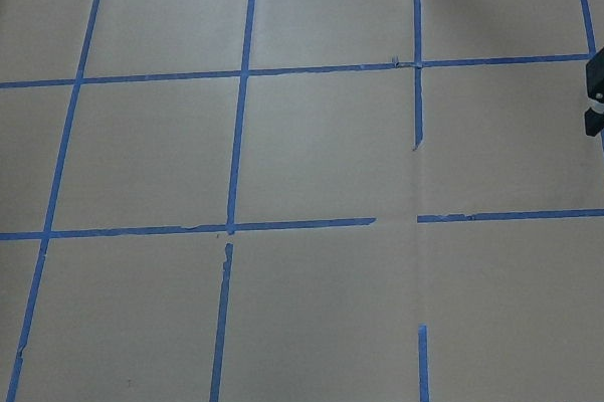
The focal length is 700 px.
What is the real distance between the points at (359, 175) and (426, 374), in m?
0.27
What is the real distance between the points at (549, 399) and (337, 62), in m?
0.54
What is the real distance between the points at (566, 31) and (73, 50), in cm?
71.5
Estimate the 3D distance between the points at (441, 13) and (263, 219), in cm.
40.0
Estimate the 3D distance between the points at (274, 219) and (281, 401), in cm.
23.3
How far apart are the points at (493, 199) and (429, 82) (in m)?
0.20
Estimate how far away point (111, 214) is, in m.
0.91
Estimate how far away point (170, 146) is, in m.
0.95
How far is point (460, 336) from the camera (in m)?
0.82
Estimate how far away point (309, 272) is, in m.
0.86
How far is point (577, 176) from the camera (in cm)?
89.6
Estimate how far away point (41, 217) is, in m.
0.91
